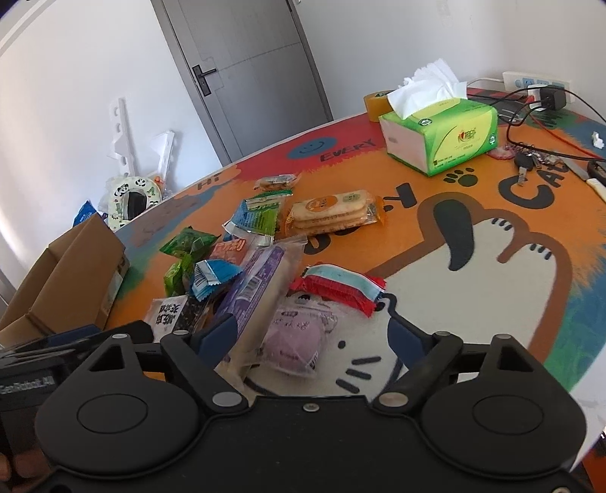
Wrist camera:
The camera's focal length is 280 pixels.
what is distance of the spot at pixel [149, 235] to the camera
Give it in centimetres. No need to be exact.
The depth is 43 cm.
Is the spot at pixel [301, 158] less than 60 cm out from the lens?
yes
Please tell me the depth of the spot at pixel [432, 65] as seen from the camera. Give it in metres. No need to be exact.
That's 0.28 m.
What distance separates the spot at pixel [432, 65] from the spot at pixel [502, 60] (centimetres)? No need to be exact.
roughly 45 cm
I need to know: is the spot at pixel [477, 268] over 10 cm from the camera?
yes
